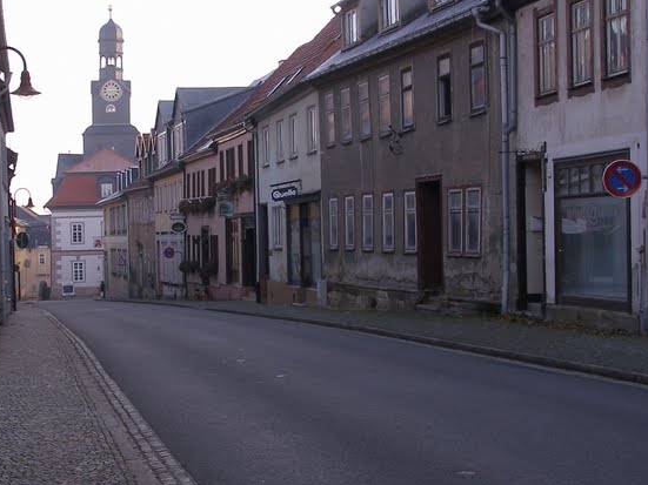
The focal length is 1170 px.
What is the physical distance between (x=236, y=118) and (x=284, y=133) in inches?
437

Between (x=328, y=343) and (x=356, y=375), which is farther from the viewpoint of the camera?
(x=328, y=343)

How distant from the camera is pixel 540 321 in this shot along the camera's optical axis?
23.0m

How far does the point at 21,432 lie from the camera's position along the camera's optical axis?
10.7m

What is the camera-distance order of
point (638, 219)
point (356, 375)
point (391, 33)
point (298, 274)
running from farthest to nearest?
point (298, 274) → point (391, 33) → point (638, 219) → point (356, 375)

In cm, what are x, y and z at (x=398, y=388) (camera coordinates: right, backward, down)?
(87, -1393, 173)

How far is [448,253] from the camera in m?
27.6

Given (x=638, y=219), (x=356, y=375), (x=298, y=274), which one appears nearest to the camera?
(x=356, y=375)

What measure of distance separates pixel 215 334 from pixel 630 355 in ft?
34.2

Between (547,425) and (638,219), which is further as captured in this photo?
(638,219)

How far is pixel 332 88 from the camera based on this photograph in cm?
3551

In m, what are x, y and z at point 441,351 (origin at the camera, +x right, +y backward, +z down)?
(1.89, -19.04, 1.77)

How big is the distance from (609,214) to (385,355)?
17.5 ft

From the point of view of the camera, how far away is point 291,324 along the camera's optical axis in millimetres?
27922

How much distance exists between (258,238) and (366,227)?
40.4 feet

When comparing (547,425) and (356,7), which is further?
(356,7)

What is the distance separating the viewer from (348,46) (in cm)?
3655

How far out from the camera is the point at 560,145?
73.8 feet

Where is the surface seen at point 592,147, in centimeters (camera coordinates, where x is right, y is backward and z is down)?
(474, -2128, -169)

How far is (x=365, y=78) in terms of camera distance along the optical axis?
32.8m

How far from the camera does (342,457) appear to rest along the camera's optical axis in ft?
30.9

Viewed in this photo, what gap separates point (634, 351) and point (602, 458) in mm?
8013

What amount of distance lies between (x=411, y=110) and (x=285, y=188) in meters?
10.3
